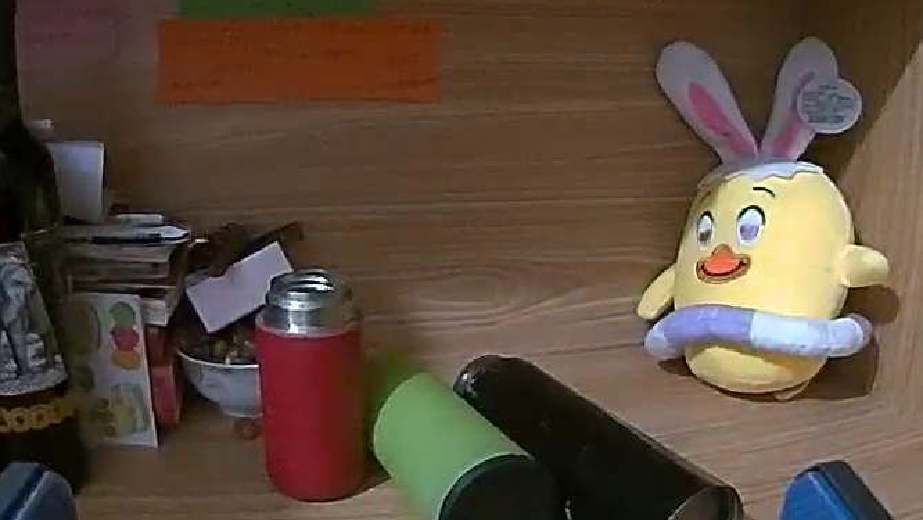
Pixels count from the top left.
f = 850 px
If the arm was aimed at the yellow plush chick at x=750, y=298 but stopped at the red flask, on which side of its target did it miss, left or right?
left
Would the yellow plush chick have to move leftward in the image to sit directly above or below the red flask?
yes
